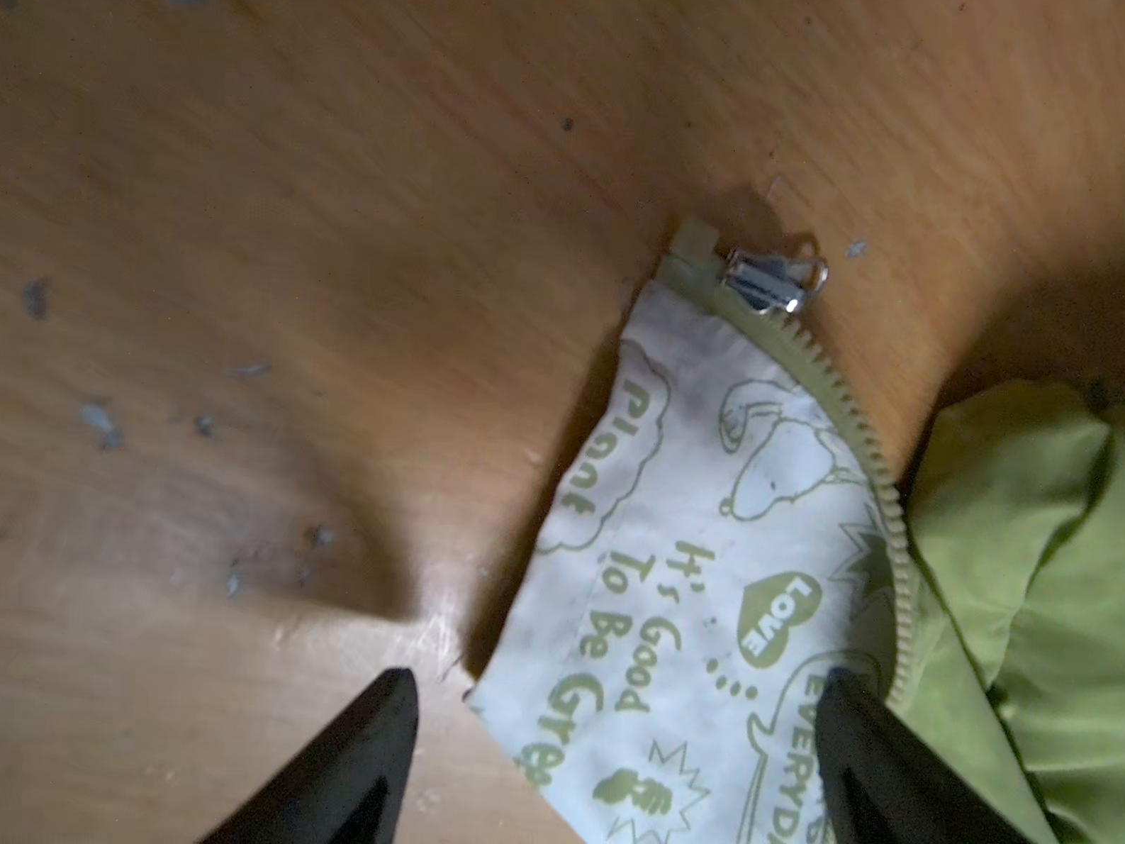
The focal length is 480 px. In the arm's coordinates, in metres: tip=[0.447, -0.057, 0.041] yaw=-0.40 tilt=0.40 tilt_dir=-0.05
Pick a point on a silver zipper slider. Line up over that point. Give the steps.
Silver zipper slider: at (775, 281)
Where the gripper would land: (573, 631)
Error right in the image ~ 0.044 m
Error up in the image ~ 0.073 m
Image right, in the arm's axes = (cos(yaw), sin(yaw)) = (cos(-0.40), sin(-0.40)) = (0.921, -0.389)
Image up, in the arm's axes = (-sin(yaw), cos(yaw)) = (0.389, 0.921)
Move = error right * image right + error up * image up = 0.044 * (0.921, -0.389) + 0.073 * (0.389, 0.921) = (0.069, 0.050) m
Target = tip + move = (0.447, -0.057) + (0.069, 0.050) = (0.516, -0.007) m
Distance to move = sqrt(0.069**2 + 0.050**2) = 0.085 m
Already lined up (within 0.02 m)? 0.085 >= 0.02, so no
